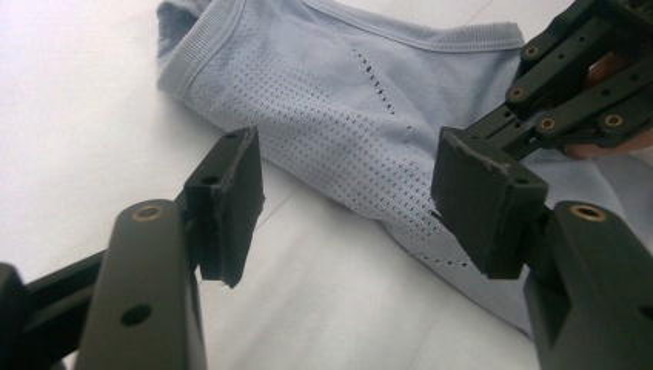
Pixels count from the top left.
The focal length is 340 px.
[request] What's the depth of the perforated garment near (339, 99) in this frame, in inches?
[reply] About 6.6 in
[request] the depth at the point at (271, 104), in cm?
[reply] About 16.2 cm
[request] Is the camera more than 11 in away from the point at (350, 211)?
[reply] No
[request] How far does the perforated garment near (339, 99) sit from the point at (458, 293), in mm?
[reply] About 114 mm
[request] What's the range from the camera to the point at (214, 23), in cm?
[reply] About 16.4 cm
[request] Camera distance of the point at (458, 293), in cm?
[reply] About 16.8 cm
